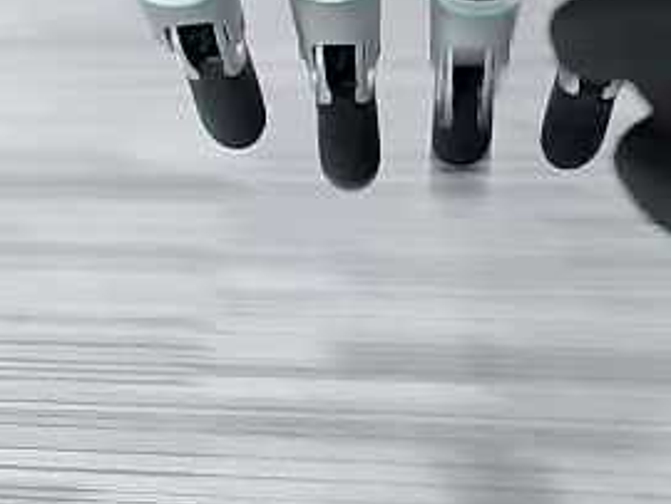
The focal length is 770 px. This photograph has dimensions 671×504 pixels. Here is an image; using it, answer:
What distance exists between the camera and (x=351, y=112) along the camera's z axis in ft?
0.609

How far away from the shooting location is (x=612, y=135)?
1.133ft

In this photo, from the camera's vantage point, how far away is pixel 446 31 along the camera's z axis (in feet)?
0.514

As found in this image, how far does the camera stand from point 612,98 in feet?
0.565
